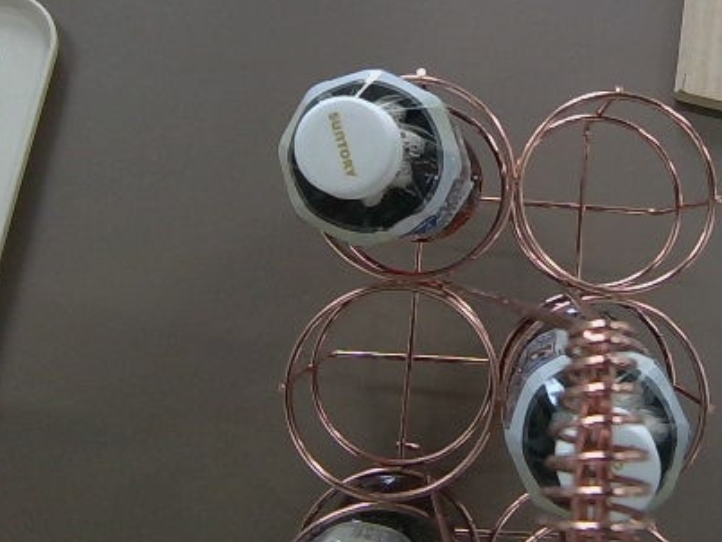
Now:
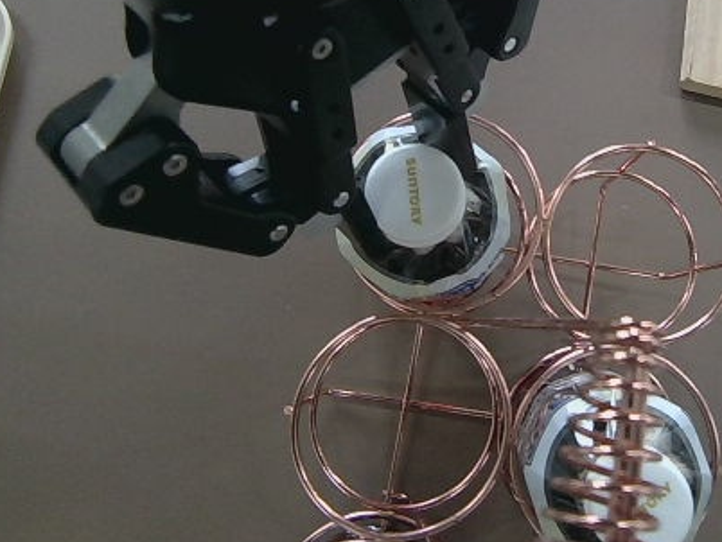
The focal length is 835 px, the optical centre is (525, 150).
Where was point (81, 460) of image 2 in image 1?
[114, 433]
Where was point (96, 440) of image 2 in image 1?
[128, 415]
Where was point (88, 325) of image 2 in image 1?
[123, 310]
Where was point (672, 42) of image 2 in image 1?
[668, 55]
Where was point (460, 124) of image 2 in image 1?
moved
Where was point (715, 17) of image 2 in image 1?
[708, 32]
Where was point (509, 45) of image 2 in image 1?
moved
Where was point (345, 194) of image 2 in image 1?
moved
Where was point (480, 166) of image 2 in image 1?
moved
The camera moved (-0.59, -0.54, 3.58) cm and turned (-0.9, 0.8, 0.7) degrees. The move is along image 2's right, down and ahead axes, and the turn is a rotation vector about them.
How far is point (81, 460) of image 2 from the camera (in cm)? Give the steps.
In image 1: (114, 433)
Lens distortion: small
Without the rotation = (114, 433) rotated by (0.9, -0.8, -0.7) degrees = (105, 425)
Parallax in y = 425 − 460 = -35 px
Pixels from centre = 425 − 150 = 275 px
Depth = (focal length × move down − pixels from centre × move ahead) ÷ parallax = (835 × (-0.54) − 275 × 3.58) ÷ (-35) = (-450.9 − 984.5) ÷ (-35) = -1435.4 ÷ (-35) = 41.0 cm
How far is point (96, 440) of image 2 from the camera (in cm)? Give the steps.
In image 1: (128, 415)
Lens distortion: small
Without the rotation = (128, 415) rotated by (0.9, -0.8, -0.7) degrees = (119, 407)
Parallax in y = 407 − 440 = -33 px
Pixels from centre = 407 − 150 = 257 px
Depth = (focal length × move down − pixels from centre × move ahead) ÷ parallax = (835 × (-0.54) − 257 × 3.58) ÷ (-33) = (-450.9 − 920.06) ÷ (-33) = -1370.96 ÷ (-33) = 41.5 cm
